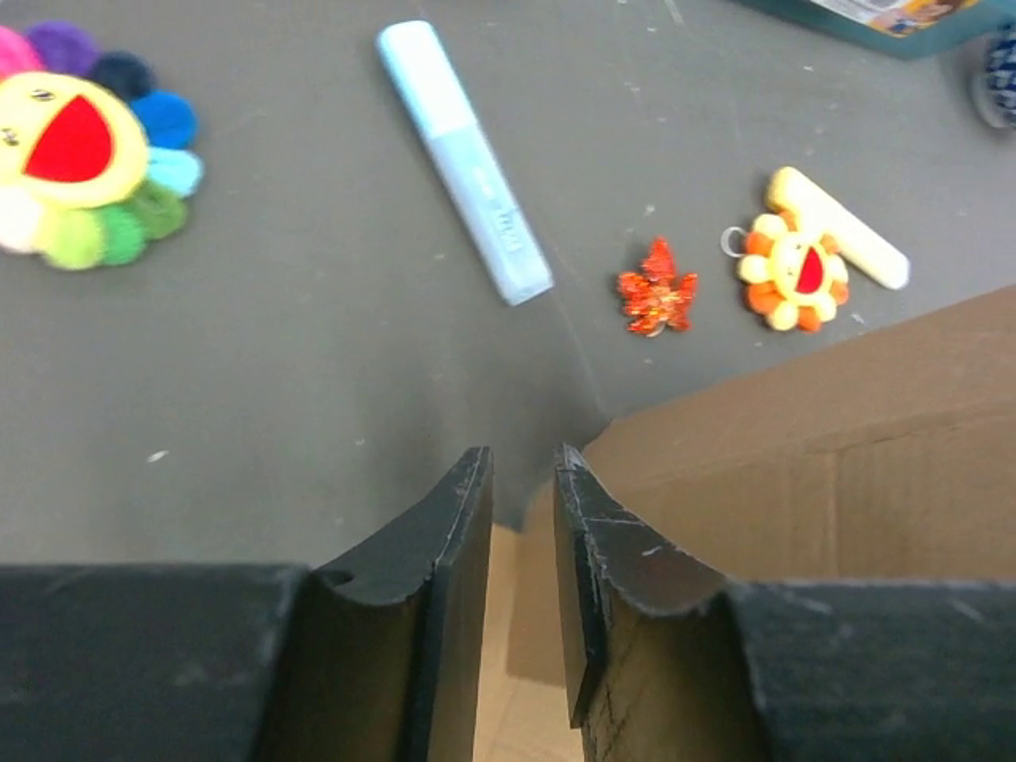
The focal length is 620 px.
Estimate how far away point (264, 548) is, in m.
0.200
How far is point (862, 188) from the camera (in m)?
0.396
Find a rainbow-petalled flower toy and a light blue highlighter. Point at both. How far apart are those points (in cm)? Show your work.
Rainbow-petalled flower toy: at (97, 167), depth ≈ 18.1 cm
Light blue highlighter: at (418, 64), depth ≈ 23.9 cm
Offset in the image plane ≈ 10.5 cm
Depth offset = 23.9 − 18.1 = 5.8 cm
Distance = √(offset in the image plane² + depth offset²) = √(10.5² + 5.8²) = 12.0 cm
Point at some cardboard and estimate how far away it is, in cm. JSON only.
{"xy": [859, 459], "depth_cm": 12.8}
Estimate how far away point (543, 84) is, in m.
0.288
